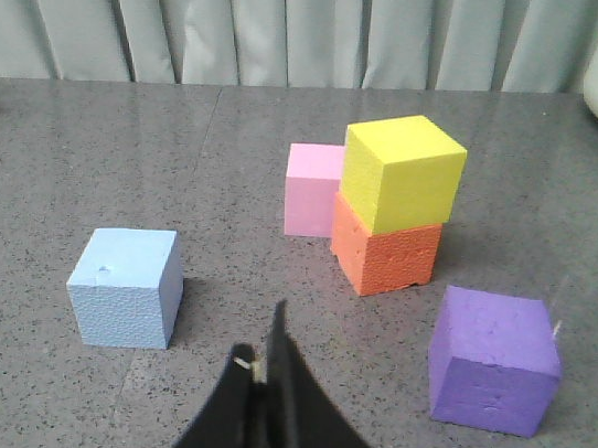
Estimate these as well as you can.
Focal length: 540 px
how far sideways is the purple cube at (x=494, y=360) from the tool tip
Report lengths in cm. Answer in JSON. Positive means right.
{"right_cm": 12.7}
